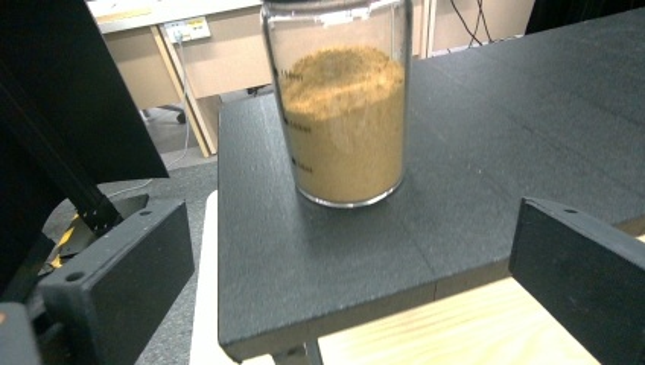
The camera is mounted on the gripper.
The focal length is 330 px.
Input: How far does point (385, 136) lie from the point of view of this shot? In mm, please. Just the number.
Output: 152
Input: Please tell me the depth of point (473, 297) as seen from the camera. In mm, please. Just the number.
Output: 325
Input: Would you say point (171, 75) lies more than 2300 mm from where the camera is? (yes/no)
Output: no
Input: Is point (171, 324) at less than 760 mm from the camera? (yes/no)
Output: no
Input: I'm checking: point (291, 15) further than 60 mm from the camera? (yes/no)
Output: yes
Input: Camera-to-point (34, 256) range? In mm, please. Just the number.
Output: 1162
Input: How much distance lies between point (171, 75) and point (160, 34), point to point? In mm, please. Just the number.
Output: 169
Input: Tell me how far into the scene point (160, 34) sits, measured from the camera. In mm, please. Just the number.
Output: 1356
